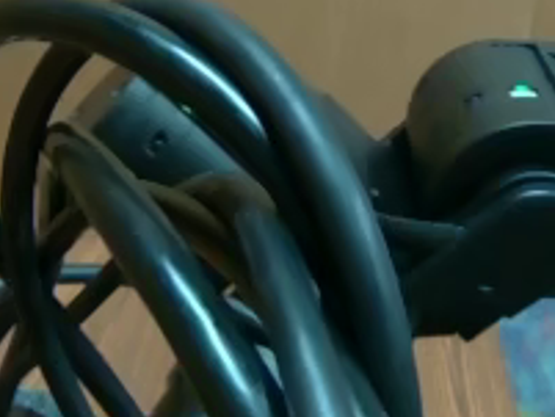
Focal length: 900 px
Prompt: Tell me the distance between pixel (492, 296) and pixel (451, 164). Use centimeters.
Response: I get 4.0cm.

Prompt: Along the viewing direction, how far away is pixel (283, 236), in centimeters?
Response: Somewhere near 8.1cm.

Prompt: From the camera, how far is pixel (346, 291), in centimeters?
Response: Roughly 7.7cm.

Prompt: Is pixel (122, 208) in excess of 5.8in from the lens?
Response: No.

